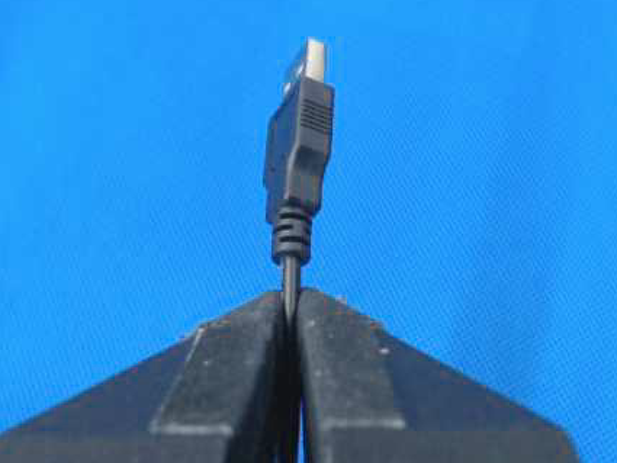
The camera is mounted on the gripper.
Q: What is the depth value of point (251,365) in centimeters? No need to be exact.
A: 11 cm or so.
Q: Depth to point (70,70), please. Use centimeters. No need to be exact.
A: 28 cm.
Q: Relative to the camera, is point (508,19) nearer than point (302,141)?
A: no
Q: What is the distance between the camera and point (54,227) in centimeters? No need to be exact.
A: It's roughly 25 cm from the lens.
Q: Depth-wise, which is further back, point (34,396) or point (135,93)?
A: I'd go with point (135,93).
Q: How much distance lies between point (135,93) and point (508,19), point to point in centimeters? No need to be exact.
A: Looks like 11 cm.
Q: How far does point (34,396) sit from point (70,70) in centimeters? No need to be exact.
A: roughly 10 cm
